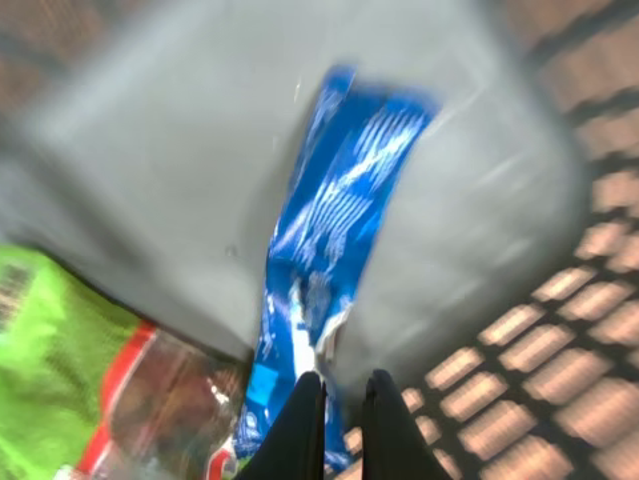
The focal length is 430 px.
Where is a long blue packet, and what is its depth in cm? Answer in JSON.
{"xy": [370, 119], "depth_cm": 20.2}
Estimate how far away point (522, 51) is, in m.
0.207
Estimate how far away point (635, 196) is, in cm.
19.3
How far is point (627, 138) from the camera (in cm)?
18.6
